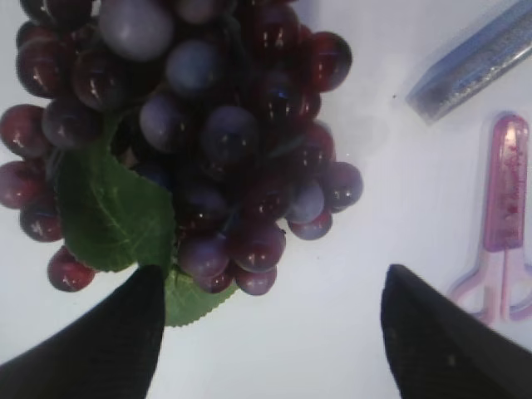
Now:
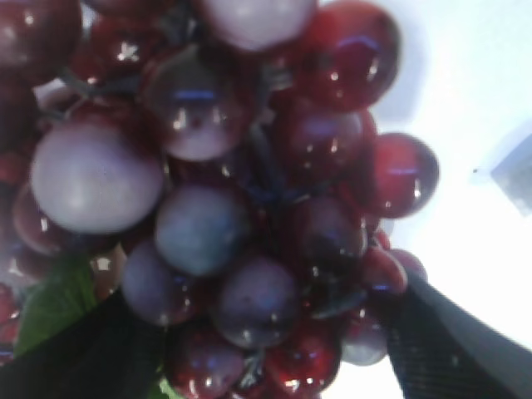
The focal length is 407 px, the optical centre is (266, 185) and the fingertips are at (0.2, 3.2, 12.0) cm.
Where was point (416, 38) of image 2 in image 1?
out of view
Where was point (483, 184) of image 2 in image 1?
[400, 106]
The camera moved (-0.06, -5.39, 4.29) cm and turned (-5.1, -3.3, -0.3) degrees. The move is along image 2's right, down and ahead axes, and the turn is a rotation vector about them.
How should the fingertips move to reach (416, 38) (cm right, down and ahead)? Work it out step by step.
Same point in image 1: out of view, so can't triangulate
Depth by eye ≈ 10.6 cm
Right of the camera = (x - centre x) · depth / focal length = (416 - 266) · 10.6 / 407 = 3.9 cm
Down from the camera = (y - centre y) · depth / focal length = (38 - 185) · 10.6 / 407 = -3.8 cm
From the fingertips = (right, down, depth) - fingertips = (3.9, -3.8, 10.6) - (0.2, 3.2, 12.0) = (3.7, -7.0, -1.4) cm
Between the fingers? no
